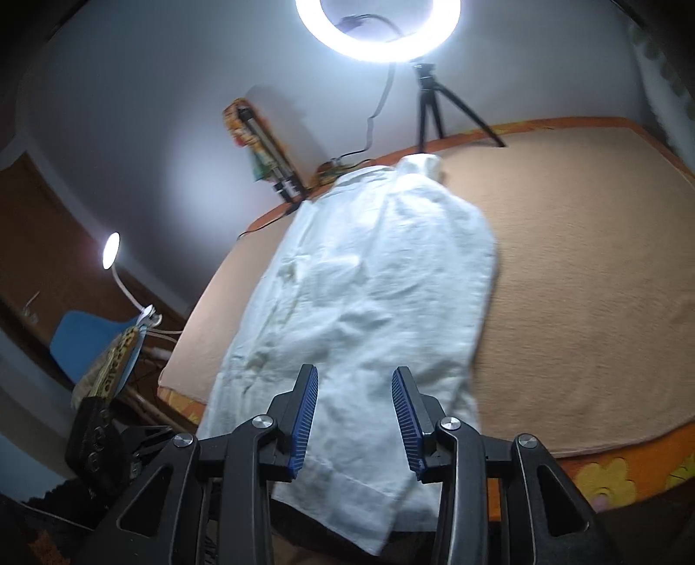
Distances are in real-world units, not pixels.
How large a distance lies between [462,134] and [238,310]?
1.902 feet

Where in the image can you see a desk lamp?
[110, 254]

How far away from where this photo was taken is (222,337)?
445 millimetres

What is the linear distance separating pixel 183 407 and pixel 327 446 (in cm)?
34.5

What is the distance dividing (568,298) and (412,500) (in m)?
0.202

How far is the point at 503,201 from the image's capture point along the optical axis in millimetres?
280

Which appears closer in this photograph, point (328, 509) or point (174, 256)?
point (328, 509)

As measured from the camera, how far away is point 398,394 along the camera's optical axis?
106 millimetres

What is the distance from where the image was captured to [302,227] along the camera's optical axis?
497 mm

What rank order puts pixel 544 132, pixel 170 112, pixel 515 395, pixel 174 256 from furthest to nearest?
pixel 174 256 > pixel 170 112 > pixel 544 132 > pixel 515 395

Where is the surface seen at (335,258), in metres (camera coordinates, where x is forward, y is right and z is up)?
(0.373, -0.022, 0.059)

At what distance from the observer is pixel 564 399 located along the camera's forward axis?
133mm

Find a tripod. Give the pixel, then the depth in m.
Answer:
[428,85], 0.336 m

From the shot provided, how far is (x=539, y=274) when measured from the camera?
201 millimetres

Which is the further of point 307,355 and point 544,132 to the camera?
point 544,132

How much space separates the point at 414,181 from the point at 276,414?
0.315 m

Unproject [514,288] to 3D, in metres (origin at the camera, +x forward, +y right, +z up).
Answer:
(0.209, 0.147, 0.011)

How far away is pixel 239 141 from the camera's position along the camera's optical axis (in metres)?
0.532

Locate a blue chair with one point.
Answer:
(82, 343)

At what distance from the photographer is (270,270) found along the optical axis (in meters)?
0.463
